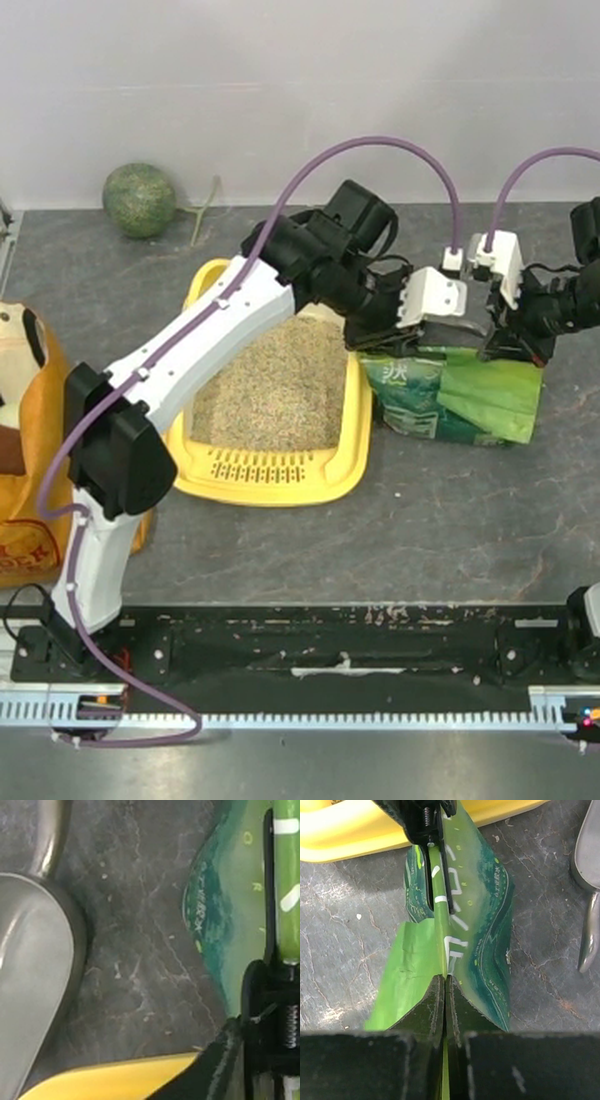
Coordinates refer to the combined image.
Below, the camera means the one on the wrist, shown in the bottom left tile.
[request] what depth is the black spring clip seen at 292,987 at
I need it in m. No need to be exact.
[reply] 0.13m
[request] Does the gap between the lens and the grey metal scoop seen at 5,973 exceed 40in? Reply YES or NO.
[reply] NO
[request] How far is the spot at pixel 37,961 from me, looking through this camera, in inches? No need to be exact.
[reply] 16in
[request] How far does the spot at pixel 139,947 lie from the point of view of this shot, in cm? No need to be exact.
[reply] 37cm
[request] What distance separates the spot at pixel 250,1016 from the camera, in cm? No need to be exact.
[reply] 14cm
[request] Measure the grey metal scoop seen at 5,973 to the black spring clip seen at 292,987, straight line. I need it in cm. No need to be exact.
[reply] 29cm
